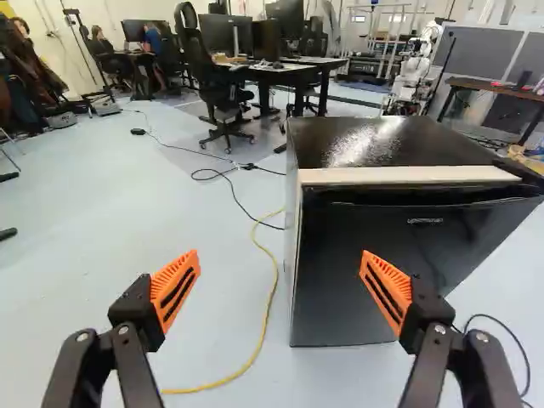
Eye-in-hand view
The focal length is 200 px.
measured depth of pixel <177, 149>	2.37 meters
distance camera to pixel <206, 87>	1.91 meters
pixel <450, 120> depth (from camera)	2.91 meters
